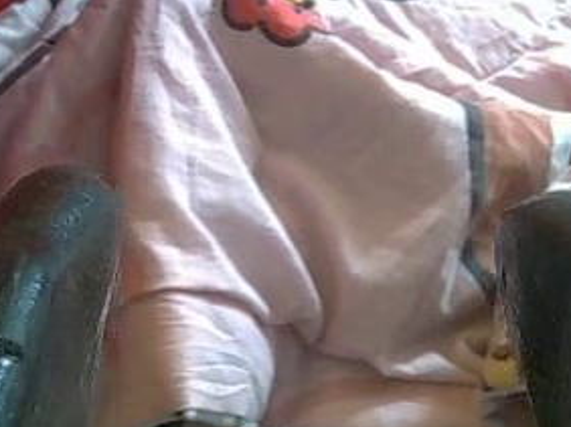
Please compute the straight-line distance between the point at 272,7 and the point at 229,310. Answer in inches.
5.9 in
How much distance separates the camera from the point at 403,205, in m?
0.380 m
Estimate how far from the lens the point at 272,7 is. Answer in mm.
377 mm
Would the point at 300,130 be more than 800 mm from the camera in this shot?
No
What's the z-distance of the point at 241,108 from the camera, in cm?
36.5 cm
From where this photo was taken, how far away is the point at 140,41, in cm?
34.0 cm
